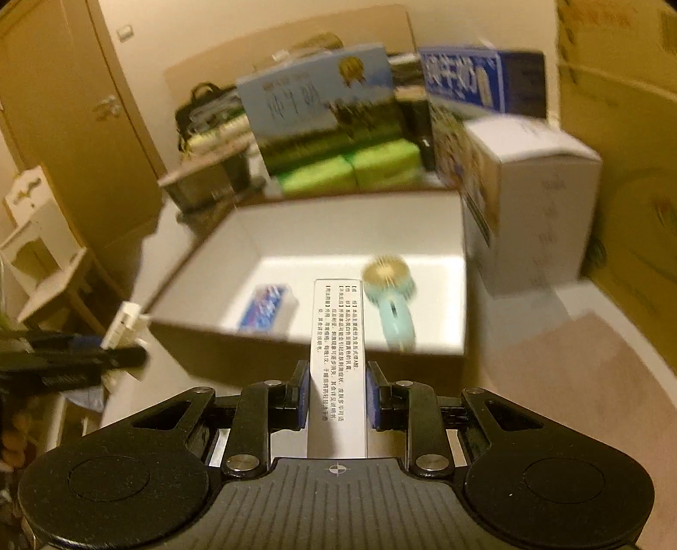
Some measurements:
farther from camera: the spot at column 322, row 402 than the spot at column 276, row 138?
[A] No
[B] Yes
A
How far does the narrow white medicine carton at column 336, row 338 lie from the point of view of this shot?
[A] 13.8 cm
[B] 24.4 cm
A
Roughly how far is the narrow white medicine carton at column 336, row 338 from the spot at column 133, row 87 in the actual scene?
[A] 530.8 cm
[B] 264.3 cm
[C] 186.5 cm
[D] 374.5 cm
C
Estimate the camera's range to the spot at column 101, row 225.
[A] 160.5 cm
[B] 77.7 cm
[C] 331.5 cm
[D] 684.6 cm
A
How far away from the viewer does the spot at column 133, row 87 sit?
[A] 124.8 cm
[B] 186.9 cm
[C] 280.0 cm
[D] 83.3 cm
A
